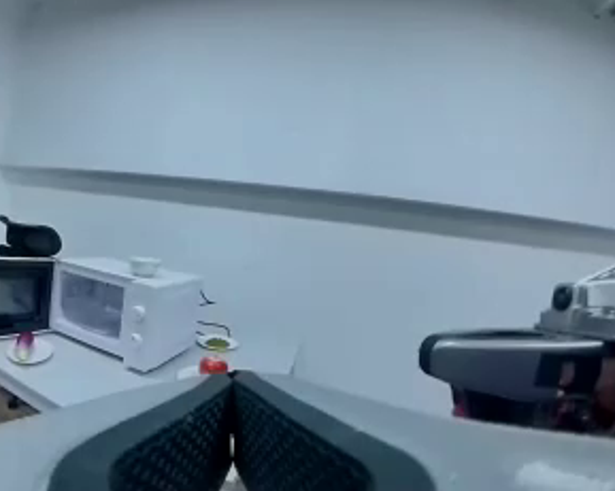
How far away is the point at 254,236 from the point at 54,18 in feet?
9.24

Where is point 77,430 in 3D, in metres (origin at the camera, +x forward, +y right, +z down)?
(0.057, -0.050, 0.045)

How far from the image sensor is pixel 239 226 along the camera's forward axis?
1.95 metres

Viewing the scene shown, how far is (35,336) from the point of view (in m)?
0.78

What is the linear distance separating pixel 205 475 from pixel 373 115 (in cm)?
193.9

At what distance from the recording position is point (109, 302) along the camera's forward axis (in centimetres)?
92.0

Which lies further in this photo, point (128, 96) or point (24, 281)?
point (128, 96)

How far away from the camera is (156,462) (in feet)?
0.21

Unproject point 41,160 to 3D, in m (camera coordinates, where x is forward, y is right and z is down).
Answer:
(1.934, -2.075, -0.655)

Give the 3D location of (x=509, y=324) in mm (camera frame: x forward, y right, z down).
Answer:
(1852, 1221, 479)

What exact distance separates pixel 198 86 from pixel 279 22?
69.1 centimetres

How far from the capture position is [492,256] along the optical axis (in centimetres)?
185.5

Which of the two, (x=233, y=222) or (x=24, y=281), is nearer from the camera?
(x=24, y=281)

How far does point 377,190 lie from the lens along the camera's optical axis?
1.79 meters

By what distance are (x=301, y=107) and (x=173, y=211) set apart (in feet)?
3.48

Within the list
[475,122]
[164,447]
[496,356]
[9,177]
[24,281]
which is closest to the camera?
[164,447]

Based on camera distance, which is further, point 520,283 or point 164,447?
point 520,283

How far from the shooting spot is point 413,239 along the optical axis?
74.18 inches

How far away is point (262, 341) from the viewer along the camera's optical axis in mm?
1345

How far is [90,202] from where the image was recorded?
6.684 ft

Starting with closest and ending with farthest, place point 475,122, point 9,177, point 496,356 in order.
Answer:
point 496,356 < point 475,122 < point 9,177

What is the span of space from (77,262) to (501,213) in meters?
2.07

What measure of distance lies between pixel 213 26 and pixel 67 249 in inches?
79.52
